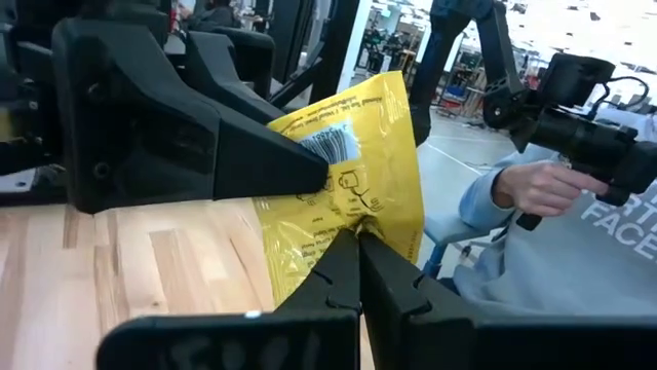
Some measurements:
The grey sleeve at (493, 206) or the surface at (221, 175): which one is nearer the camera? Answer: The surface at (221, 175) is in front.
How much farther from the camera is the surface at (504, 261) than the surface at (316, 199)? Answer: Around 57.8 cm, I think.
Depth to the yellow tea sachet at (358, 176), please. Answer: It's 10.4 cm away.
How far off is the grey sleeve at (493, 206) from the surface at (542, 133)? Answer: About 24.1 cm apart.
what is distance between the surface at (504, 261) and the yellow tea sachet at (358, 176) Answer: The distance is about 70.1 cm.
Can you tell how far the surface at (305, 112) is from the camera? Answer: The depth is 11.0 cm.
